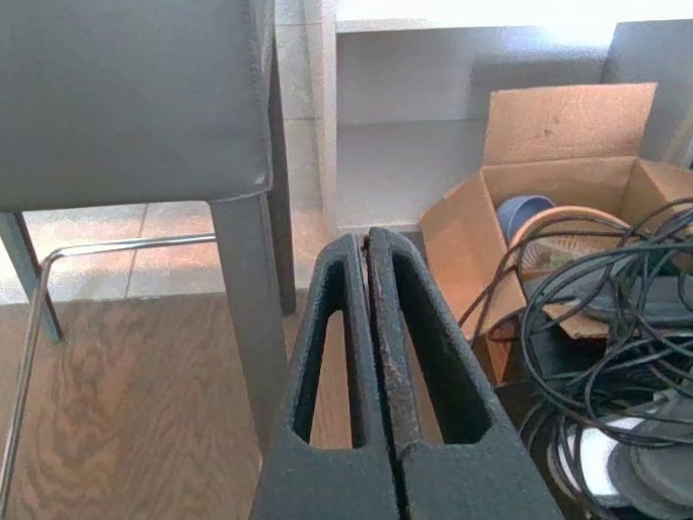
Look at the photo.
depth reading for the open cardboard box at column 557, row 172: 101.5 cm.
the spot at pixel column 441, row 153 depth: 125.6 cm.
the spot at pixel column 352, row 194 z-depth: 117.4 cm.
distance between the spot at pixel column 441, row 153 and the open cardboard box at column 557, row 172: 28.9 cm.
